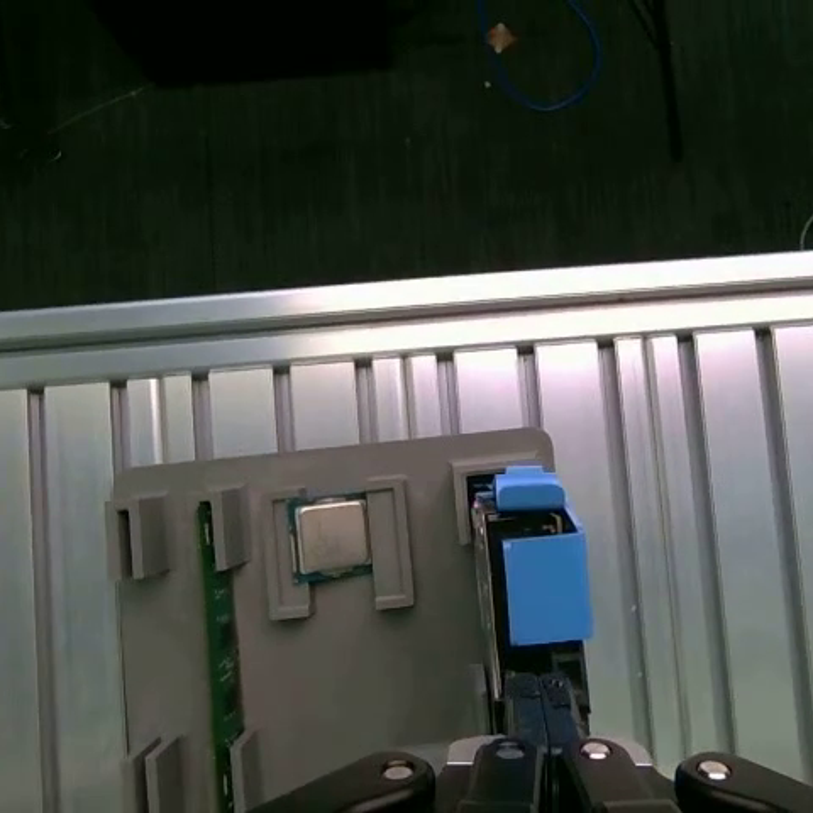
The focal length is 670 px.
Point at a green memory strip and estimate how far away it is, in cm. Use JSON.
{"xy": [214, 659], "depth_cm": 28.3}
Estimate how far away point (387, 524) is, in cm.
30.6
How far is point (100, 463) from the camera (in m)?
0.316
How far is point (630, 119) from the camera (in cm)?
118.7
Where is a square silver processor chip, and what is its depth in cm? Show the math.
Location: (334, 532)
Edge pixels: (328, 499), (333, 575)
Span in pixels = sqrt((333 - 328)^2 + (575 - 499)^2) = 76 px
Actual span ≈ 3.4 cm
Depth = focal length * actual span / span in pixels = 670 * 3.4 / 76 = 30.0 cm
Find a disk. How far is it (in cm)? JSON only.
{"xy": [537, 568], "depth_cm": 16.4}
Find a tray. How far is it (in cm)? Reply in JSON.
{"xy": [376, 676], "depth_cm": 30.7}
